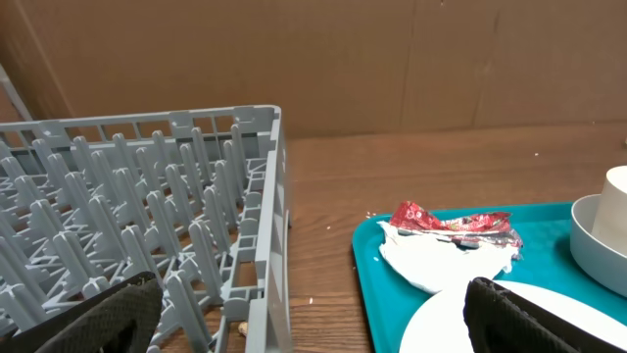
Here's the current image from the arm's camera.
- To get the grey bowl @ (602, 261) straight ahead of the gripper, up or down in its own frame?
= down
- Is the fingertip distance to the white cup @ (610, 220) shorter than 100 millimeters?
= Nope.
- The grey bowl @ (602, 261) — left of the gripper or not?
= Nope.
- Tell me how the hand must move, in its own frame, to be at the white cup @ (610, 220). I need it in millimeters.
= right 255 / down 80 / forward 157
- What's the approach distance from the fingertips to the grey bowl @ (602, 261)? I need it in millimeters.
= 142
